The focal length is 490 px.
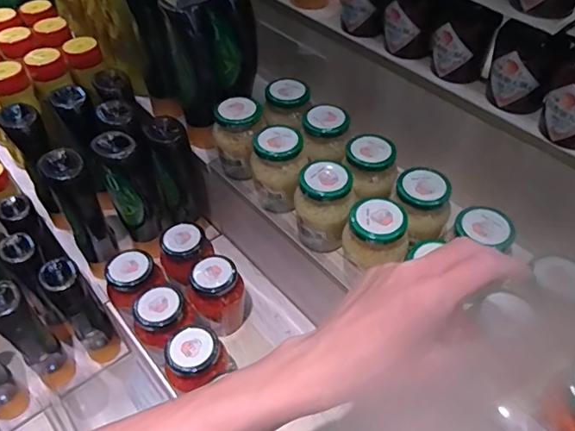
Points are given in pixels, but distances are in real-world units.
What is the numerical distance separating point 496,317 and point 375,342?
0.563 ft

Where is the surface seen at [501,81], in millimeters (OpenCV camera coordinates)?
(226, -142, 507)

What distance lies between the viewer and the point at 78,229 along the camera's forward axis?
0.71 metres

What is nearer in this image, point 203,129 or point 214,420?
point 214,420

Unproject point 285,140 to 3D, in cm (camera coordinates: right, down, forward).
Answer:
(-0.1, -9.0, 59.2)

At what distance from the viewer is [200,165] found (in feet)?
2.37

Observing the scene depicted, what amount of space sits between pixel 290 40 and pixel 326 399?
585 millimetres

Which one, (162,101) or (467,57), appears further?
(162,101)

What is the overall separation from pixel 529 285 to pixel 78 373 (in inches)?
27.98

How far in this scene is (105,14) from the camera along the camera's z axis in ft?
2.72

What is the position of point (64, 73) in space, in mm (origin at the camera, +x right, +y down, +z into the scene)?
(-353, -225, 816)

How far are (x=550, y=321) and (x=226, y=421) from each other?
12.66 inches

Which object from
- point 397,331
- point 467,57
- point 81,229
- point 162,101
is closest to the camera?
point 397,331

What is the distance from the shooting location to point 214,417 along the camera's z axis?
0.32 metres

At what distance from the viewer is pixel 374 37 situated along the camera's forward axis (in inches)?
24.98

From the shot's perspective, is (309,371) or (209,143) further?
(209,143)

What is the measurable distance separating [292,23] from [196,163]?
249mm

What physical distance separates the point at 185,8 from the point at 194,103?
131mm

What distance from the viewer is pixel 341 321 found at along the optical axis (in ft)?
1.05

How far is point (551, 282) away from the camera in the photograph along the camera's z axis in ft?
1.48

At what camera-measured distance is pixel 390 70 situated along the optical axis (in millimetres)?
643

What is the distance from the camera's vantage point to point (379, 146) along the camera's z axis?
574 mm

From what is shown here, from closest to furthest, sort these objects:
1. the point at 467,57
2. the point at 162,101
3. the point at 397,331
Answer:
the point at 397,331 < the point at 467,57 < the point at 162,101
